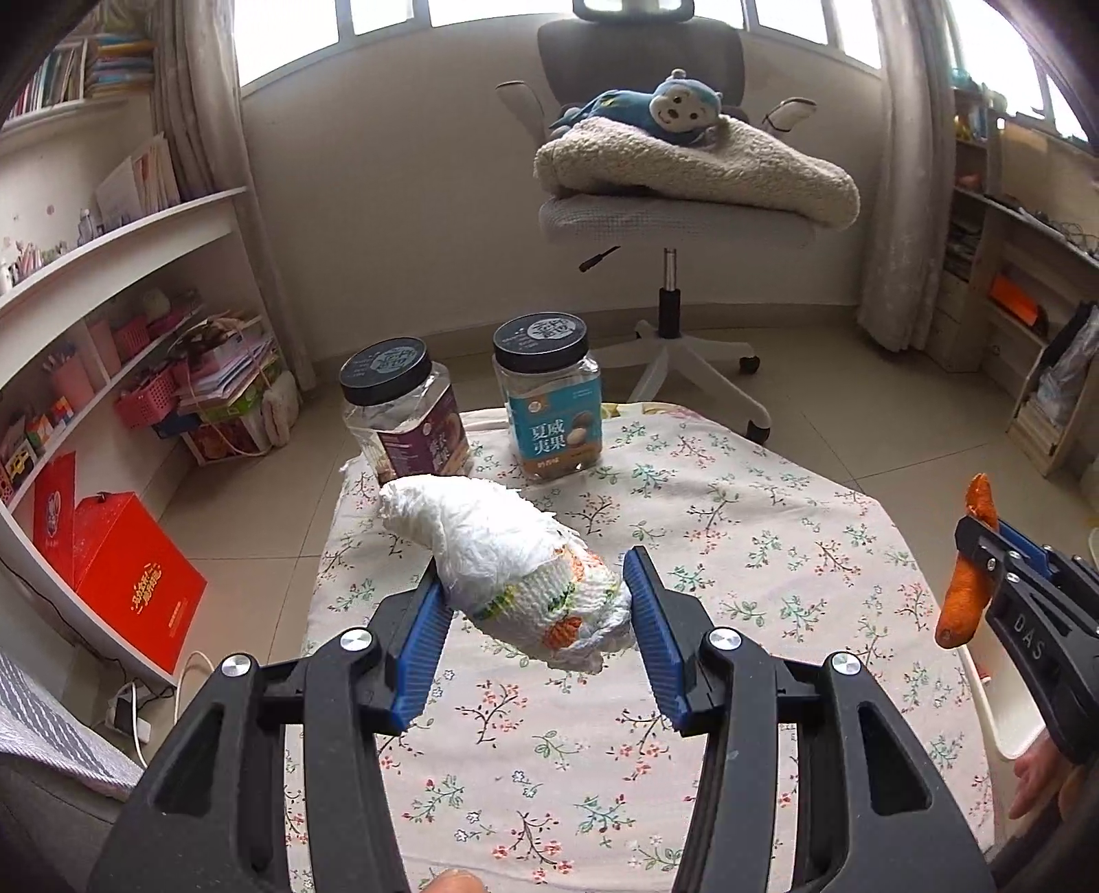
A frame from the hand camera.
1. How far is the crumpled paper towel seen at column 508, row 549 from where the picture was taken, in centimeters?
9.6 centimeters
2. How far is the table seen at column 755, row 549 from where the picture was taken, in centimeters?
36.5 centimeters
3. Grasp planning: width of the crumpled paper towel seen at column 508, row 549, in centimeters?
3.3 centimeters
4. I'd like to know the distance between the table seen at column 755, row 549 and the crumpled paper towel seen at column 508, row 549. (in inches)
13.8 inches
